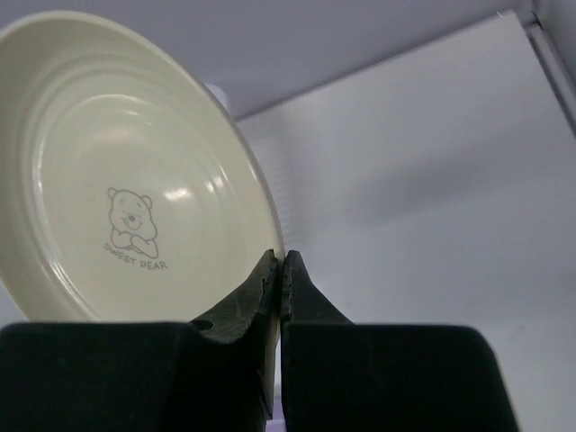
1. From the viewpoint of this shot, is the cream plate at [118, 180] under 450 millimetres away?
yes
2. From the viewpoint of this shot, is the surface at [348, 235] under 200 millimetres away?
no
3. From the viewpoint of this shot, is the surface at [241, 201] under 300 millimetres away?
yes
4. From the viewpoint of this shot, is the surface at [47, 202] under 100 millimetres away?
no
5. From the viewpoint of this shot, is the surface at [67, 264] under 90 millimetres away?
no
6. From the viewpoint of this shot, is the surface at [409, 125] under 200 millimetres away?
no
